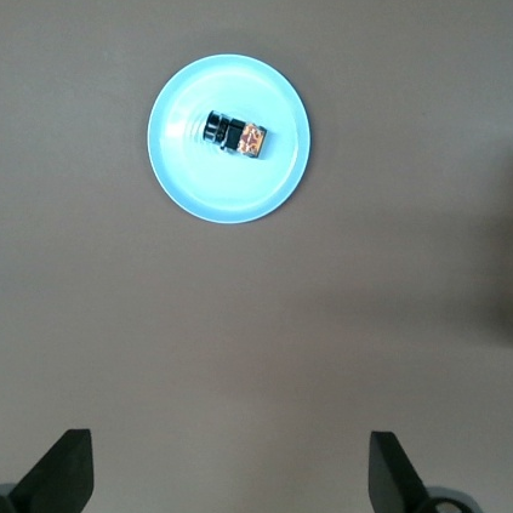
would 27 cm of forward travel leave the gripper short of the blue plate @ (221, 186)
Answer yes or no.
yes
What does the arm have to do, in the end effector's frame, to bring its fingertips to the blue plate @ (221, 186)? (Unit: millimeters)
left: 37, up: 137, forward: 406
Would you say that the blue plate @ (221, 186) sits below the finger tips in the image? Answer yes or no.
no
